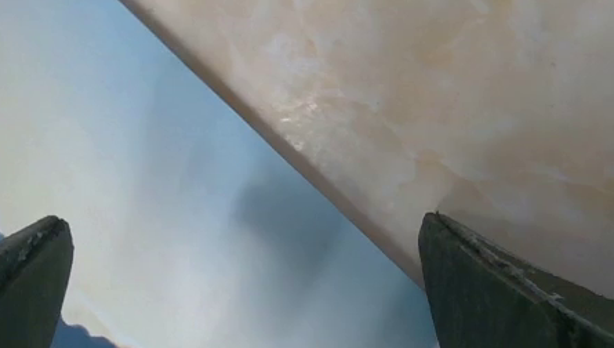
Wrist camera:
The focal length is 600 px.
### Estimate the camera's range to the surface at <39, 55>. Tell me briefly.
Looks like 21.4 centimetres.

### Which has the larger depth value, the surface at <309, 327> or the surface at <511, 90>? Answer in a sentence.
That's the surface at <309, 327>.

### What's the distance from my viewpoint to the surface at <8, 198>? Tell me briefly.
22.4 centimetres.

